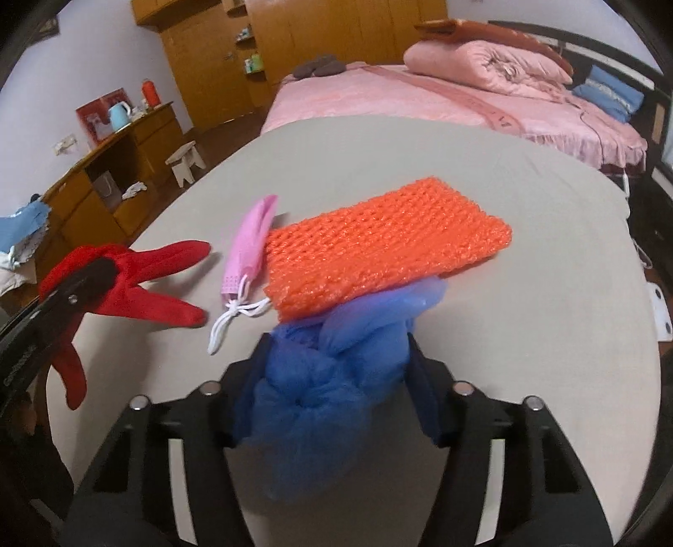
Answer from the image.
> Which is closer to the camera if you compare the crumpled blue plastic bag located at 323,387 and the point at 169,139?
The crumpled blue plastic bag located at 323,387.
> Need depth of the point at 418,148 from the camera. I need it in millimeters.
About 256 millimeters.
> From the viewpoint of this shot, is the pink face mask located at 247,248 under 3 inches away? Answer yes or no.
No.
